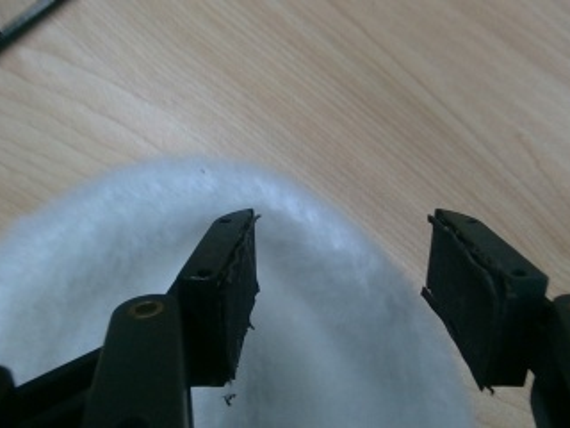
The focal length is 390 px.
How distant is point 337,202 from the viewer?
15.7cm

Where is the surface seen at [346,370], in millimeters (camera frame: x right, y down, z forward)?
(23, 58, 143)

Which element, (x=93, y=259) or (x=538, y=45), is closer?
(x=93, y=259)

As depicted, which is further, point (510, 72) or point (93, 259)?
point (510, 72)

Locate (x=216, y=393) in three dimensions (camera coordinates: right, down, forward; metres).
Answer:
(-0.024, 0.064, 0.139)

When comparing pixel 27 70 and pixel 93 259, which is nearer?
pixel 93 259

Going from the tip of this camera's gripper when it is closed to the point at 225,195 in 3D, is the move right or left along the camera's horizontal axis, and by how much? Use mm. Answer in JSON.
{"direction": "left", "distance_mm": 39}

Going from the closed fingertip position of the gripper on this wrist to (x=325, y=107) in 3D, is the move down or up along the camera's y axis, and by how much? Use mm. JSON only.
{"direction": "up", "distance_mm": 52}

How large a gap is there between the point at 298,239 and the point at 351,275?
0.082 ft

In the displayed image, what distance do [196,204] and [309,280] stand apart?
0.166 ft

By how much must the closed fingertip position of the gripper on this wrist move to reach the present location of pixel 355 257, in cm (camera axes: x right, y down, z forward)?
(1.1, 1.1, 3.8)

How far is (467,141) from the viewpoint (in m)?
0.166

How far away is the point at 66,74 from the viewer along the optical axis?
0.160 m

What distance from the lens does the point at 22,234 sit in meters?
0.146

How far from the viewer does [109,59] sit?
162mm

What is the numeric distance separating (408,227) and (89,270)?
119 mm

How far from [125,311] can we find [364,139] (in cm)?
12.2

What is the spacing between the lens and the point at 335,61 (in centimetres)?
16.9

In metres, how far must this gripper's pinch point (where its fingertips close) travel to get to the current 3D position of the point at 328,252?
0.038

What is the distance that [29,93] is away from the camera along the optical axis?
0.517ft

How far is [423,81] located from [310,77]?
51mm

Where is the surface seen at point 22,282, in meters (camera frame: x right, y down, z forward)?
(-0.091, 0.024, 0.141)

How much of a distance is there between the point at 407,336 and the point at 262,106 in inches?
4.23

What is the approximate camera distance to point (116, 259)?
134mm

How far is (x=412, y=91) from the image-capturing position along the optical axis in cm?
16.8
